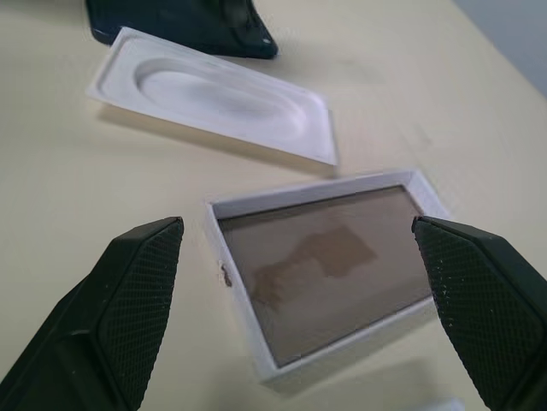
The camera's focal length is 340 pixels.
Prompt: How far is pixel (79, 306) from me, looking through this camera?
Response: Pixel (79, 306) sits about 5.9 centimetres away.

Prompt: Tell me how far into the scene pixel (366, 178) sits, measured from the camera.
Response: Somewhere near 26.0 centimetres.

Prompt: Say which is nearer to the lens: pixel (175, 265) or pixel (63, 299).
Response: Looks like pixel (63, 299).

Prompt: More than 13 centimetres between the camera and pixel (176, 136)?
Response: Yes.

